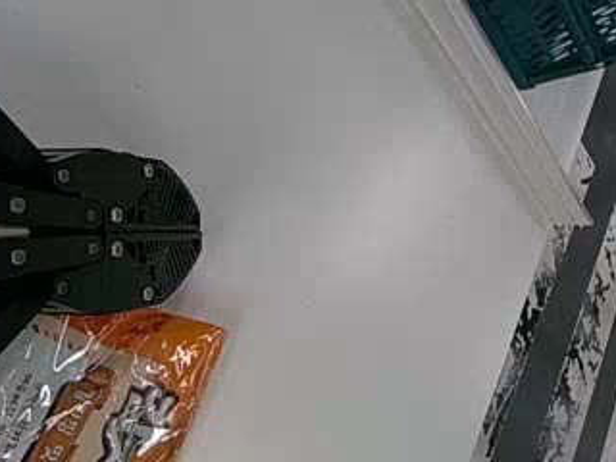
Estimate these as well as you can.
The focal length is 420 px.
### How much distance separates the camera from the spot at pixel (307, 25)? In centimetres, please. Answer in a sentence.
The spot at pixel (307, 25) lies at roughly 26.3 centimeters from the camera.

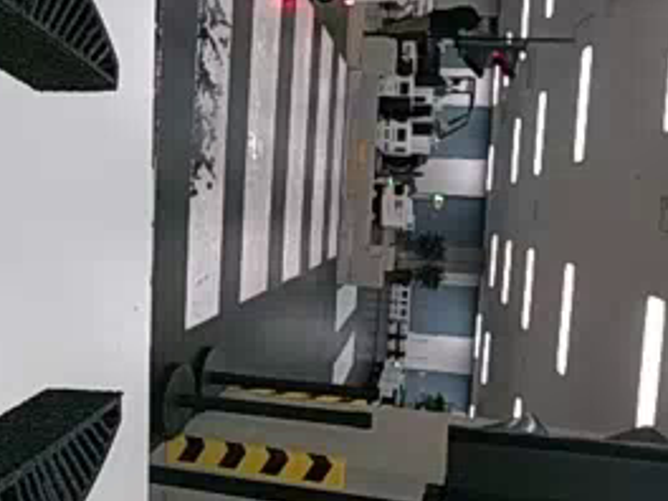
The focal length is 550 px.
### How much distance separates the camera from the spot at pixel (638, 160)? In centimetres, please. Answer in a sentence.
The spot at pixel (638, 160) lies at roughly 436.3 centimeters from the camera.

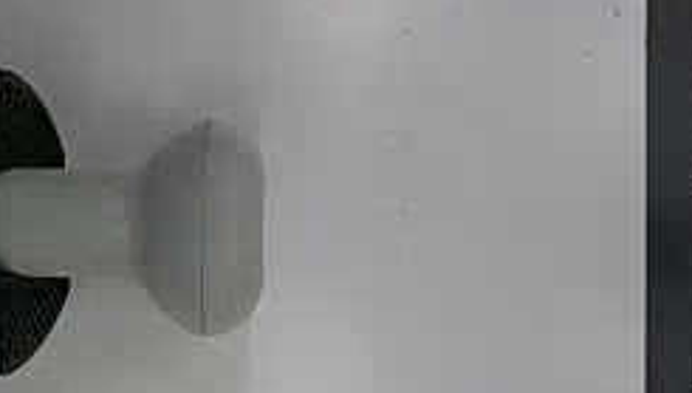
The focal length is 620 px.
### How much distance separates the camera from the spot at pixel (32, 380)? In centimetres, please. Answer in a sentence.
The spot at pixel (32, 380) lies at roughly 20.1 centimeters from the camera.

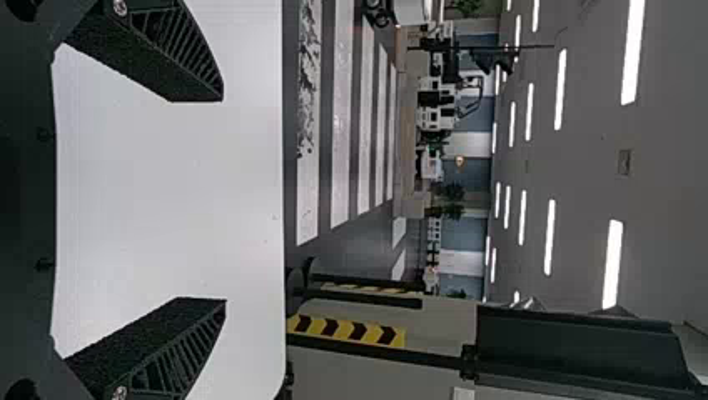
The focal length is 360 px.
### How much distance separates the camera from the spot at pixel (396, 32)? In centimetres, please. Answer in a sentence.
The spot at pixel (396, 32) lies at roughly 603.8 centimeters from the camera.

